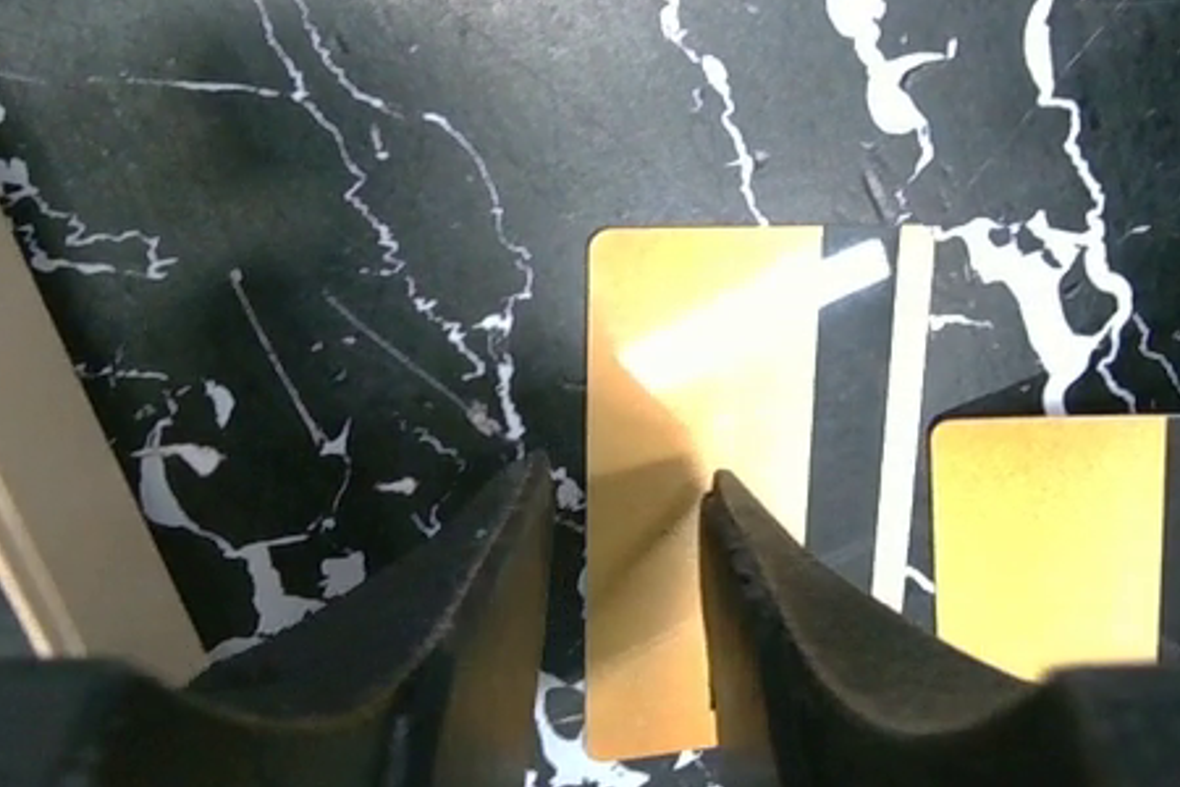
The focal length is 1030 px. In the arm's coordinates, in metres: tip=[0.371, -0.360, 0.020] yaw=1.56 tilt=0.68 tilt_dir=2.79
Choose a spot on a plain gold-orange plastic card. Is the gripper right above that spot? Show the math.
Plain gold-orange plastic card: pixel (704, 326)
Where the gripper would land: (611, 479)
Error right in the image ≈ 0.014 m
Error up in the image ≈ 0.022 m
Image right, in the arm's axes = (cos(yaw), sin(yaw)) = (cos(1.56), sin(1.56)) = (0.011, 1.000)
Image up, in the arm's axes = (-sin(yaw), cos(yaw)) = (-1.000, 0.011)
Move = error right × image right + error up × image up = 0.014 × (0.011, 1.000) + 0.022 × (-1.000, 0.011) = (-0.022, 0.014) m
Target = tip + move = (0.371, -0.360) + (-0.022, 0.014) = (0.349, -0.346) m
Length of the move = √((-0.022)² + 0.014²) = 0.026 m
Lined up (within 0.02 m)? 0.026 ≥ 0.02, so no
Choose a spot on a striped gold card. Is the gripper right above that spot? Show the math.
Striped gold card: pixel (1071, 536)
Where the gripper would land: (611, 479)
Error right in the image ≈ 0.076 m
Error up in the image ≈ -0.015 m
Image right, in the arm's axes = (cos(yaw), sin(yaw)) = (cos(1.56), sin(1.56)) = (0.011, 1.000)
Image up, in the arm's axes = (-sin(yaw), cos(yaw)) = (-1.000, 0.011)
Move = error right × image right + error up × image up = 0.076 × (0.011, 1.000) + (-0.015) × (-1.000, 0.011) = (0.016, 0.076) m
Target = tip + move = (0.371, -0.360) + (0.016, 0.076) = (0.387, -0.284) m
Length of the move = √(0.016² + 0.076²) = 0.078 m
Lined up (within 0.02 m)? 0.078 ≥ 0.02, so no
